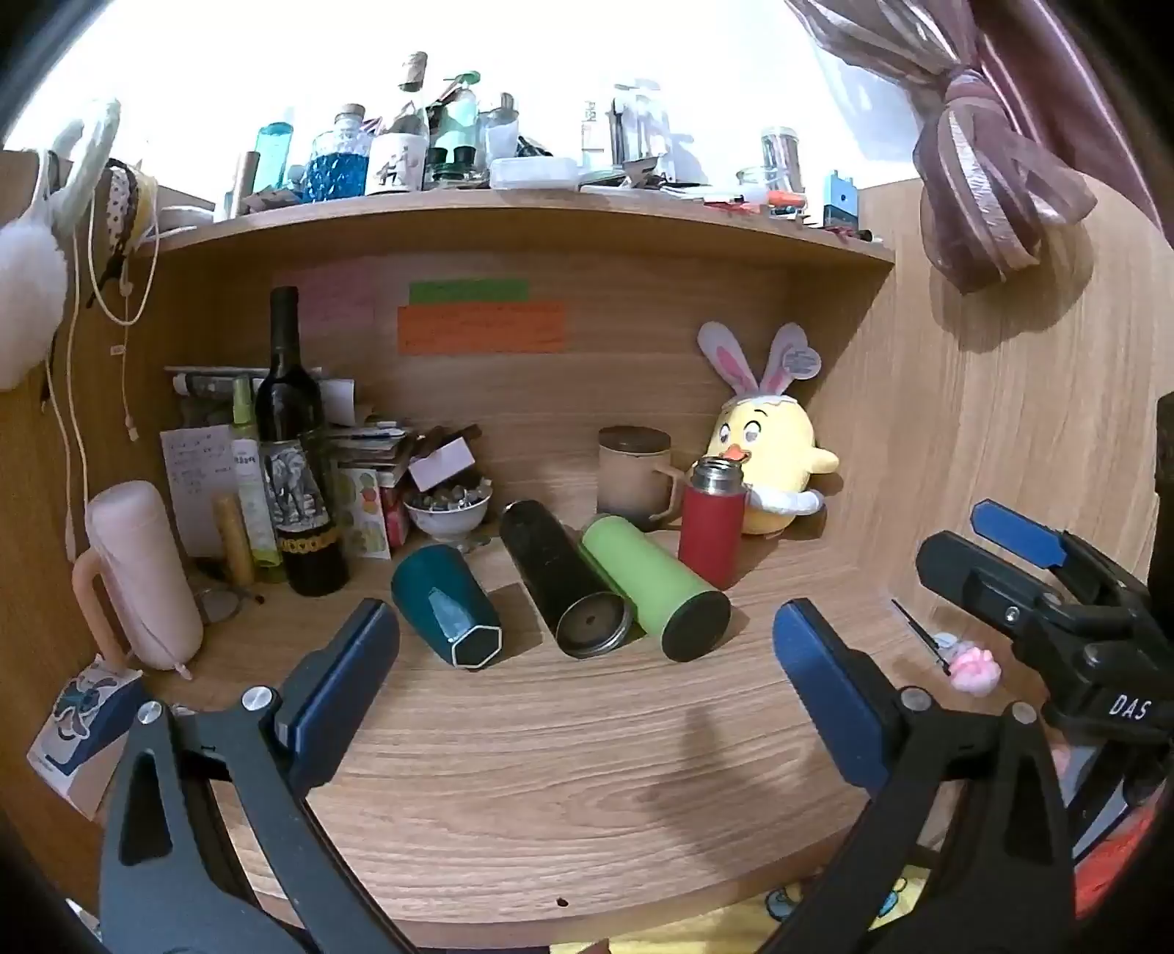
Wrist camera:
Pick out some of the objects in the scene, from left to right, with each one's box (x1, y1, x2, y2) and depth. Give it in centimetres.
green spray bottle: [232, 375, 284, 582], 36.0 cm
dark wine bottle: [256, 287, 348, 596], 33.2 cm
blue glass bottle: [305, 103, 373, 202], 27.4 cm
teal cup: [390, 545, 502, 670], 32.1 cm
white bowl: [405, 497, 490, 542], 48.7 cm
black tumbler: [500, 500, 632, 658], 33.8 cm
green cylindrical tumbler: [581, 515, 731, 662], 32.2 cm
brown mug: [597, 426, 685, 532], 52.8 cm
red thermos bottle: [677, 456, 748, 590], 39.9 cm
yellow chick plush toy: [698, 322, 839, 535], 50.1 cm

